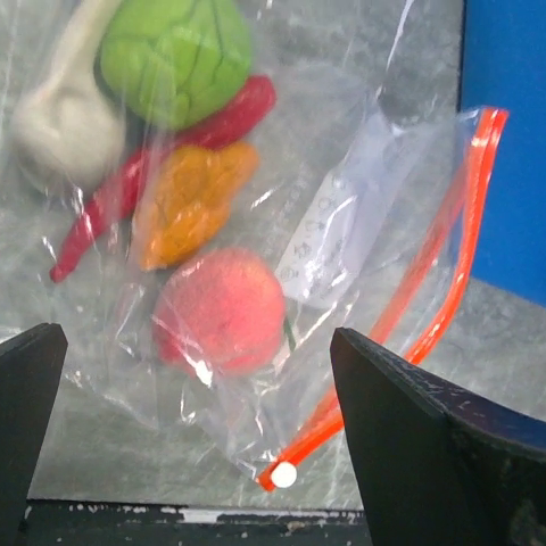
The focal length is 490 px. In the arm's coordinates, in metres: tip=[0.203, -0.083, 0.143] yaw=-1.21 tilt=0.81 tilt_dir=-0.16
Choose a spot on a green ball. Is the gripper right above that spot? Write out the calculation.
Green ball: pixel (175, 48)
Going straight down, the gripper lands at: (88, 260)
Error right in the image ≈ 0.026 m
Error up in the image ≈ 0.099 m
Image right, in the arm's axes = (cos(yaw), sin(yaw)) = (cos(-1.21), sin(-1.21)) = (0.353, -0.936)
Image up, in the arm's axes = (-sin(yaw), cos(yaw)) = (0.936, 0.353)
Move = error right × image right + error up × image up = 0.026 × (0.353, -0.936) + 0.099 × (0.936, 0.353) = (0.102, 0.011) m
Goal = tip + move = (0.203, -0.083) + (0.102, 0.011) = (0.305, -0.072) m
Distance to move = √(0.102² + 0.011²) = 0.103 m
Lined up (within 0.02 m)? 0.103 ≥ 0.02, so no
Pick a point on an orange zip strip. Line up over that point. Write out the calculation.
Orange zip strip: pixel (325, 421)
Going straight down, the gripper lands at: (88, 260)
Error right in the image ≈ 0.118 m
Error up in the image ≈ -0.094 m
Image right, in the arm's axes = (cos(yaw), sin(yaw)) = (cos(-1.21), sin(-1.21)) = (0.353, -0.936)
Image up, in the arm's axes = (-sin(yaw), cos(yaw)) = (0.936, 0.353)
Move = error right × image right + error up × image up = 0.118 × (0.353, -0.936) + (-0.094) × (0.936, 0.353) = (-0.046, -0.144) m
Goal = tip + move = (0.203, -0.083) + (-0.046, -0.144) = (0.157, -0.227) m
Distance to move = √((-0.046)² + (-0.144)²) = 0.151 m
Lined up before moving (within 0.02 m)? 0.151 ≥ 0.02, so no
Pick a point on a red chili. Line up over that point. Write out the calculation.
Red chili: pixel (225, 127)
Going straight down, the gripper lands at: (88, 260)
Error right in the image ≈ 0.069 m
Error up in the image ≈ 0.071 m
Image right, in the arm's axes = (cos(yaw), sin(yaw)) = (cos(-1.21), sin(-1.21)) = (0.353, -0.936)
Image up, in the arm's axes = (-sin(yaw), cos(yaw)) = (0.936, 0.353)
Move = error right × image right + error up × image up = 0.069 × (0.353, -0.936) + 0.071 × (0.936, 0.353) = (0.091, -0.040) m
Goal = tip + move = (0.203, -0.083) + (0.091, -0.040) = (0.294, -0.123) m
Distance to move = √(0.091² + (-0.040)²) = 0.099 m
Lined up before moving (within 0.02 m)? 0.099 ≥ 0.02, so no
